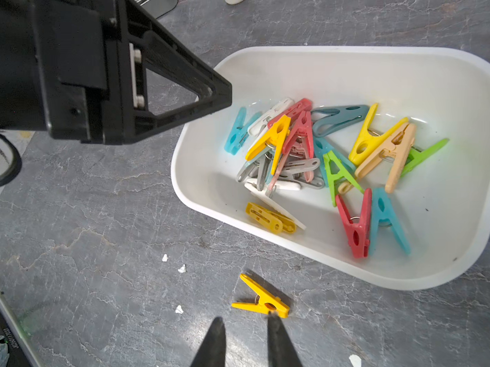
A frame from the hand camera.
quick check: the white storage box near x=439, y=86 left or right of the tool tip
right
What is the lateral distance, with direction, from the gripper tips to the yellow clothespin near x=267, y=304? Give it in millimetres.
right: 24 mm
How much farther forward along the gripper's pointing direction is the white storage box near x=439, y=86 than the fingertips? Give it in millimetres.
~136 mm
how far forward along the approach axis is the yellow clothespin near x=267, y=304 relative to the finger tips
Give it in millimetres.
~94 mm
